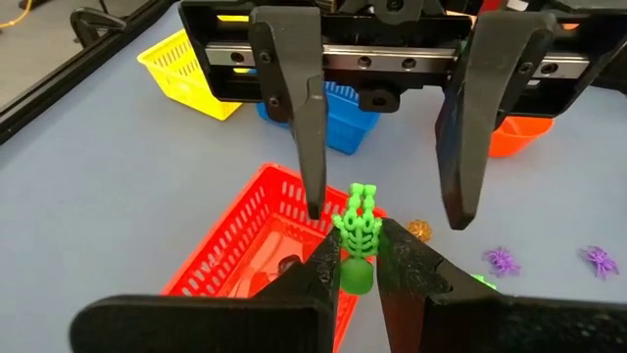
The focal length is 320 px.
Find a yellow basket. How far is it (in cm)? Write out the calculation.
Position in the image: (168, 59)
Edge pixels: (159, 43), (219, 120)
Apparent size = √((219 − 159)² + (120 − 43)²) = 98 px
True size ≈ 11.5 cm
Depth = focal length × true size / apparent size = 320 × 11.5 / 98 = 37.6 cm
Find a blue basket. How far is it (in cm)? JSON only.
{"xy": [343, 122], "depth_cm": 31.7}
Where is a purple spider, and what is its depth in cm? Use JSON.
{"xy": [595, 254], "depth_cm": 30.7}
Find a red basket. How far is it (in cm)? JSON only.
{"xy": [265, 228], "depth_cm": 29.3}
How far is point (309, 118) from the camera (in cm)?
11.5
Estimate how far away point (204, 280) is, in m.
0.231
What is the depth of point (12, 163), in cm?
31.7
